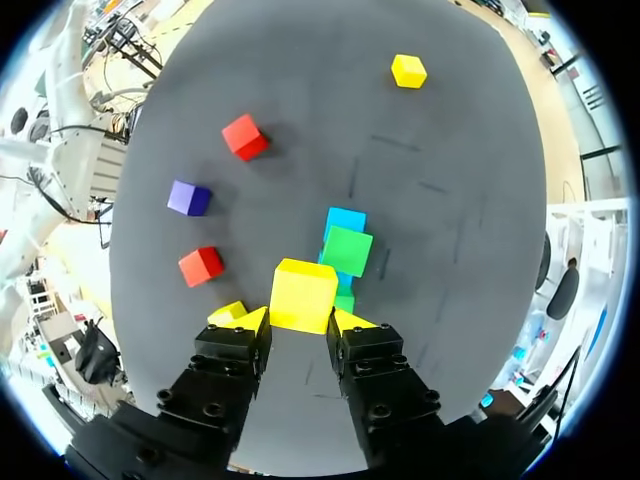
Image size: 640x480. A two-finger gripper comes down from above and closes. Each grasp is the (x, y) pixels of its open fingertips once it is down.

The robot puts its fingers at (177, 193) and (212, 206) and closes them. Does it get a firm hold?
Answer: Yes

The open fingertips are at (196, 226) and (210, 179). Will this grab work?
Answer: Yes

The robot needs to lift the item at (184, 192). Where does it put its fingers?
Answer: [[186, 228], [202, 170]]

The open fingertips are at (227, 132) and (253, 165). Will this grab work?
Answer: Yes

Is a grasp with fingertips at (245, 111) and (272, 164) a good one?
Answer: Yes

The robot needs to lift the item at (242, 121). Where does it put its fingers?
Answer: [[227, 156], [270, 127]]

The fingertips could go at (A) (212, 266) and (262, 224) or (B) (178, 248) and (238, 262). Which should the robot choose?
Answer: B

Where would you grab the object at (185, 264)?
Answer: [[181, 273], [230, 245]]

